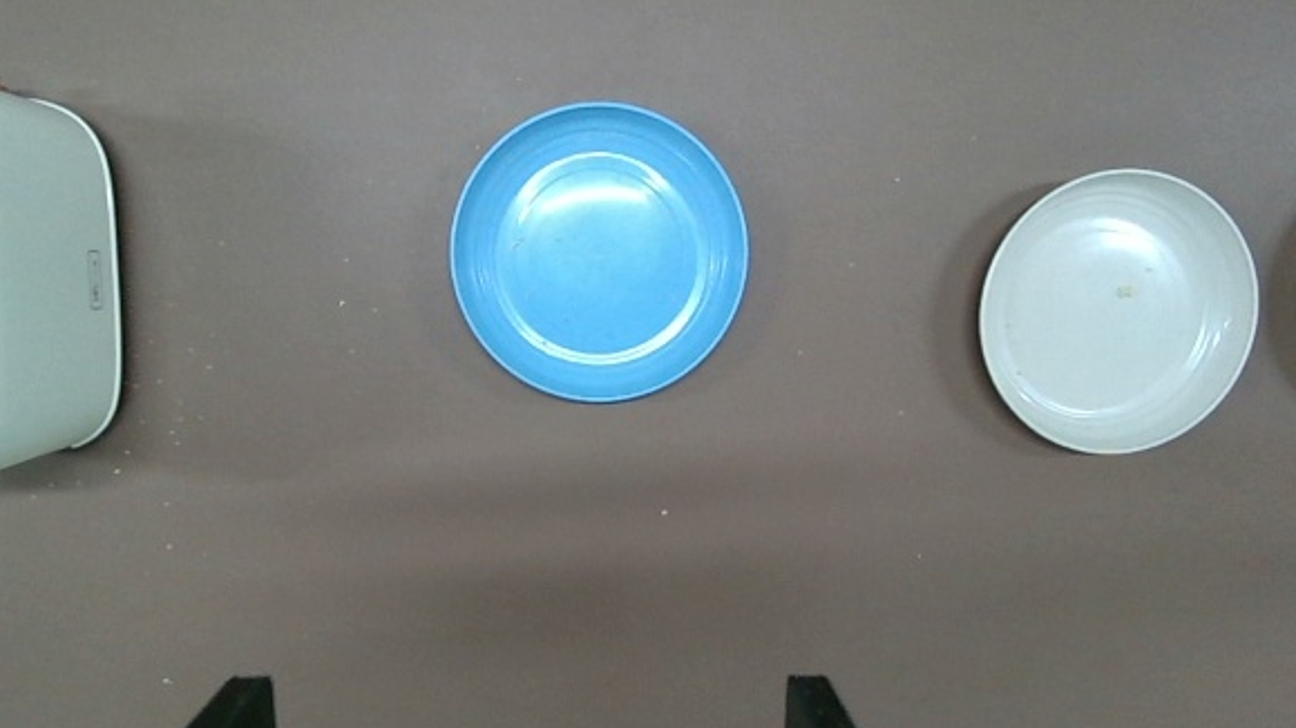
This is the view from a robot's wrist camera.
The real width of the blue plate is roughly 19.9cm.
